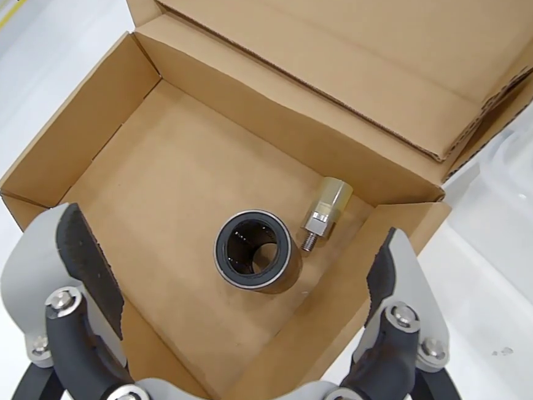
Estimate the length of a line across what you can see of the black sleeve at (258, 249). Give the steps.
Real span: about 4.9 cm
Endpoints: (253, 291), (263, 211)
Span in the image = sqrt((263 - 253)^2 + (291 - 211)^2) = 81 px
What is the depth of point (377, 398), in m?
0.063
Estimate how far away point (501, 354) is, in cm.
18.4
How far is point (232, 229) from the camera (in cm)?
19.1
